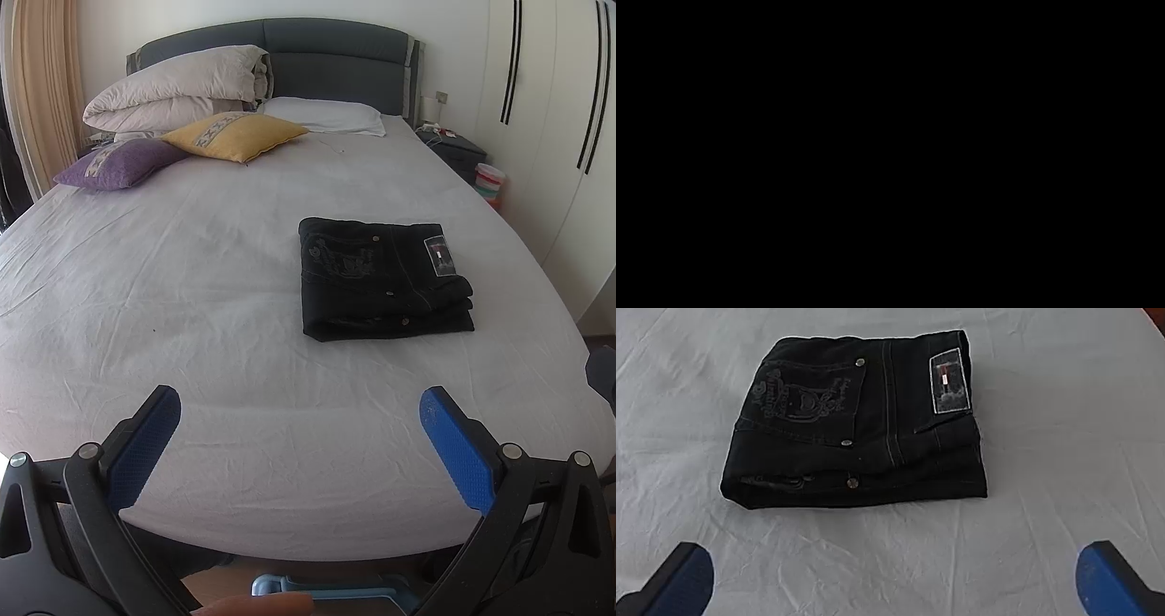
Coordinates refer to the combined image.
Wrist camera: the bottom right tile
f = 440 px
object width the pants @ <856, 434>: 0.236 meters
